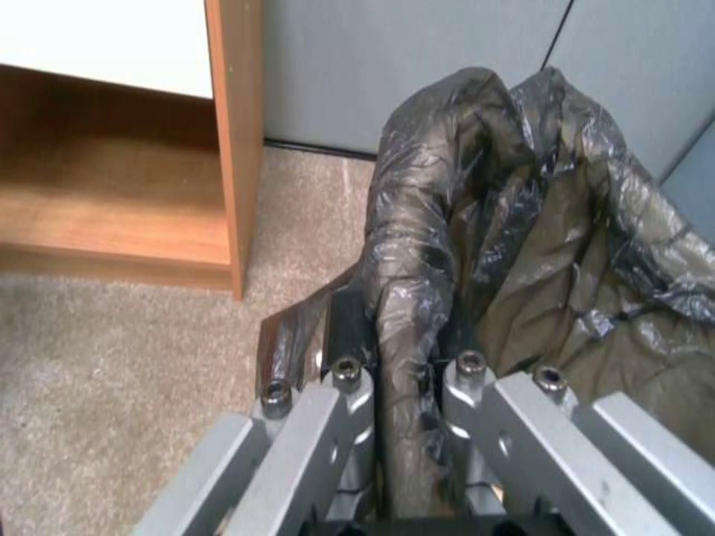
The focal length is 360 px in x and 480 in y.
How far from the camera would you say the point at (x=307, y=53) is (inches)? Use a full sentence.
In this image, the depth of the point at (x=307, y=53) is roughly 27 in.
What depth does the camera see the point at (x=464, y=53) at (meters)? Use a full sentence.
The depth of the point at (x=464, y=53) is 0.70 m.
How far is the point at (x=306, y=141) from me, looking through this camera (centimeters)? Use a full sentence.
Measured from the camera, the point at (x=306, y=141) is 82 cm away.
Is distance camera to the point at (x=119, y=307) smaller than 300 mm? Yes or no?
No.
